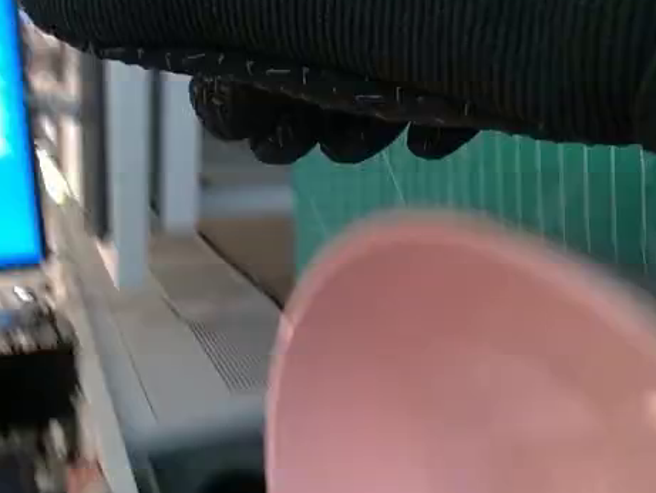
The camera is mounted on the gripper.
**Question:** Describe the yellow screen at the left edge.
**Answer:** The screen is blue, not yellow.

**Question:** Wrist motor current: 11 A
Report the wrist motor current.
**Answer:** 11 A

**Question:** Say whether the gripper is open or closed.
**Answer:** It's unclear, because only a dark, ribbed part with rounded tips shows along the top edge.

**Question:** Depth estimate for the pink bowl at pixel (470, 405), please. (in cm)
**Answer:** 17.2

**Question:** Would pixel (360, 411) be more than 43 cm from the camera in this shot? (Y/N)
**Answer:** N

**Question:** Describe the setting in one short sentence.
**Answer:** It looks like an indoor work area with a green lined mat, pale frames and a bright screen.

**Question:** Work out how far pixel (309, 362) is from the pink bowl at pixel (470, 405). (in cm)
**Answer:** 4.8

**Question:** For the log: distance between pixel (360, 411) and pixel (282, 415), in cm?
**Answer:** 2.5

